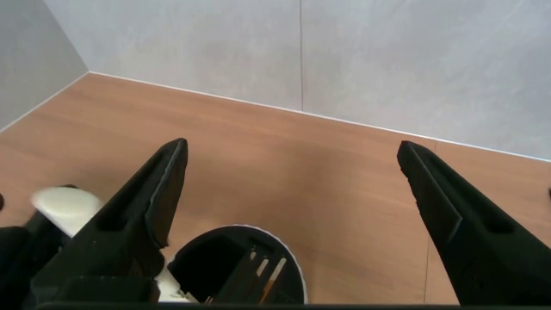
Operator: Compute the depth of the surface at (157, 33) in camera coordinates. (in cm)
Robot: Maybe 72.5cm.
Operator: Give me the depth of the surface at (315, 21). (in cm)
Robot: Somewhere near 54.1cm.
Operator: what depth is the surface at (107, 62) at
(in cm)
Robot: Around 90.8cm.
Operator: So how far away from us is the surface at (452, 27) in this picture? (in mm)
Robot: It's roughly 455mm from the lens.
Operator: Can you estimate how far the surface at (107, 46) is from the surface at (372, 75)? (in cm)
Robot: ~78.1cm
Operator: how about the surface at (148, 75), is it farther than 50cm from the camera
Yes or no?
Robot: yes
